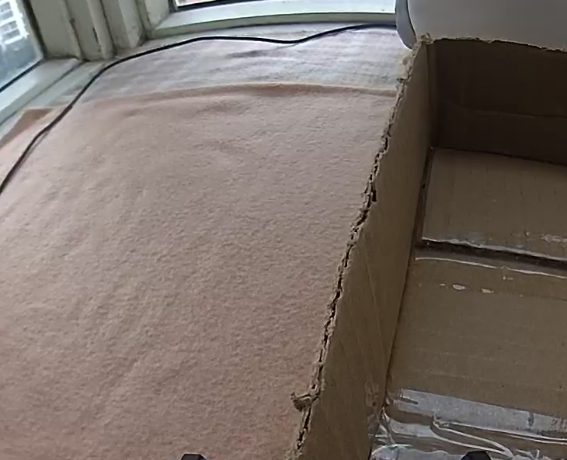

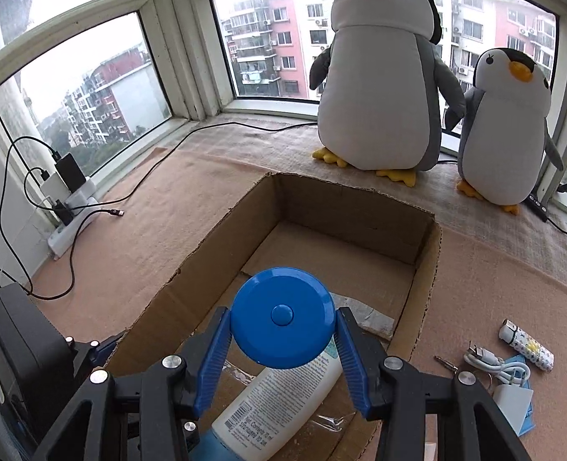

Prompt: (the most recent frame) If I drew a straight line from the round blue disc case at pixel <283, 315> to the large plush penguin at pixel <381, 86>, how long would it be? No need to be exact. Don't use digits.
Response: Eleven inches.

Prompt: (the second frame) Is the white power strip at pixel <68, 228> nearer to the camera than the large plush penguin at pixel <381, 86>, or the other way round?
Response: The large plush penguin.

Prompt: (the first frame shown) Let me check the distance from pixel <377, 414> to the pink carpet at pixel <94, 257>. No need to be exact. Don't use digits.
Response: Six inches.

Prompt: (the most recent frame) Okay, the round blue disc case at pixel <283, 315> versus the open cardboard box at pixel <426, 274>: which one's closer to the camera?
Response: The round blue disc case.

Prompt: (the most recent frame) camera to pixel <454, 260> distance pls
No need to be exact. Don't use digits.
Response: Nine inches.

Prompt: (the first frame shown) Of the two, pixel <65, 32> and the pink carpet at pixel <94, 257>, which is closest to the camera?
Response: The pink carpet at pixel <94, 257>.

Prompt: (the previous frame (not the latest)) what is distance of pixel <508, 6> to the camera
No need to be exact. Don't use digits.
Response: Eleven inches.

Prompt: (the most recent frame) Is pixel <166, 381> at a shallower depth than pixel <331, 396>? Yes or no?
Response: Yes.

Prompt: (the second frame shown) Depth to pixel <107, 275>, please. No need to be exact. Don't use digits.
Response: Eleven inches.

